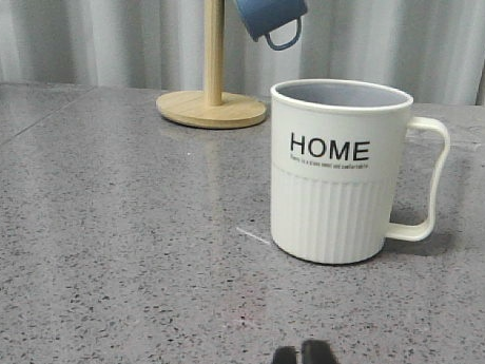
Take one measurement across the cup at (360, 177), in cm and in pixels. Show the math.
Real span ≈ 11.7 cm
Edge pixels: (360, 81), (360, 260)
Apparent span = 260 - 81 = 179 px
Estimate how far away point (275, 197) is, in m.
0.321
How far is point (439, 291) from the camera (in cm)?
30.1
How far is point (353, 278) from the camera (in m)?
0.309
